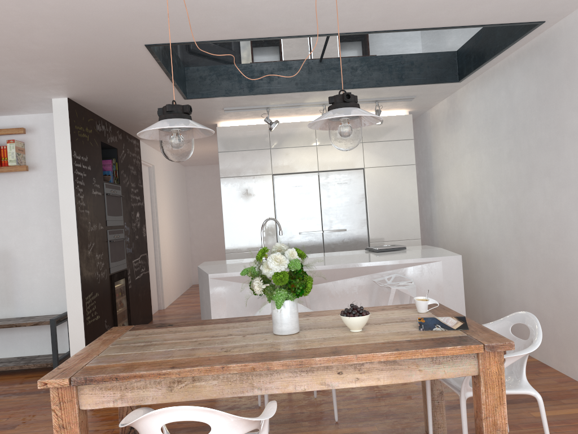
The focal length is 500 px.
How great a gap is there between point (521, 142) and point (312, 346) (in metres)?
2.85

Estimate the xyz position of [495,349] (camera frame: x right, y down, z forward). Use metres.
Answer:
(0.83, 0.53, 2.02)

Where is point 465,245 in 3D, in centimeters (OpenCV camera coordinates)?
(191, 31, 541)

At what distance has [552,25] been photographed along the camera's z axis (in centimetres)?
351

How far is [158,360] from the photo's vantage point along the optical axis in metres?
2.13

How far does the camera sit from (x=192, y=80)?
15.8 ft

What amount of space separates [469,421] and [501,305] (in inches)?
74.9

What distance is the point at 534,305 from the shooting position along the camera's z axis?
4038 millimetres

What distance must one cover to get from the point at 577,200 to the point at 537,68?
3.54 ft

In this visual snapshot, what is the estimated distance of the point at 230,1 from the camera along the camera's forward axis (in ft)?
9.07

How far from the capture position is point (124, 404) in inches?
79.3

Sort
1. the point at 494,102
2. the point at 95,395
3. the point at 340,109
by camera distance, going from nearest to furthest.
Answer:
the point at 95,395 < the point at 340,109 < the point at 494,102

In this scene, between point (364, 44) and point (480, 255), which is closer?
point (364, 44)

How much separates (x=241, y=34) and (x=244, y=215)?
304cm

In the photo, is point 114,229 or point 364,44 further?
point 114,229

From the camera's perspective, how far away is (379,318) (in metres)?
2.63

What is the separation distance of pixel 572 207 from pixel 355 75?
234cm

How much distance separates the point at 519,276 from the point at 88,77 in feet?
12.8

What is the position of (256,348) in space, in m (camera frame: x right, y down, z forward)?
(-0.14, 0.58, 2.19)

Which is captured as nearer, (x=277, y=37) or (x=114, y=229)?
(x=277, y=37)

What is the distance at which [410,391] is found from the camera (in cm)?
356

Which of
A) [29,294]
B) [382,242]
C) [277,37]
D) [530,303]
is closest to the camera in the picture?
[277,37]

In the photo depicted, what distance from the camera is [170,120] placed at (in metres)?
2.36
